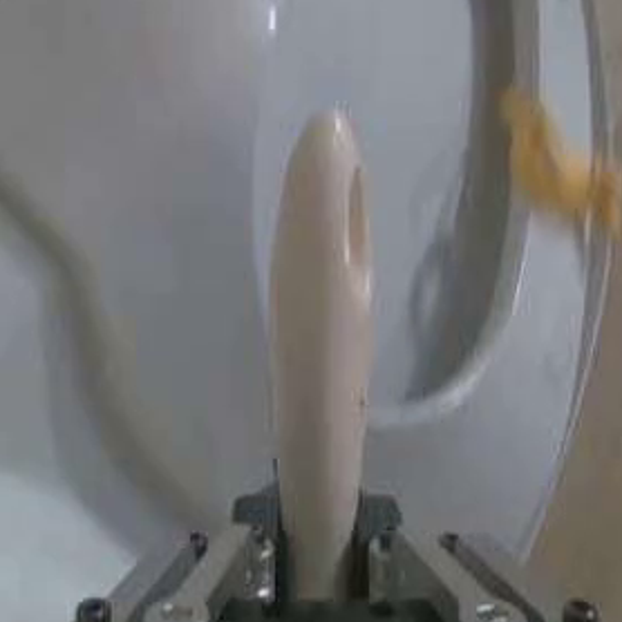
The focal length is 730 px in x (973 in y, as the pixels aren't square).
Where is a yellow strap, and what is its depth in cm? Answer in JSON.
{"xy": [571, 184], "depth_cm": 46.1}
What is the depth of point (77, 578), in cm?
33.7
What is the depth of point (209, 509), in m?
0.371
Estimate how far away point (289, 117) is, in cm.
39.3
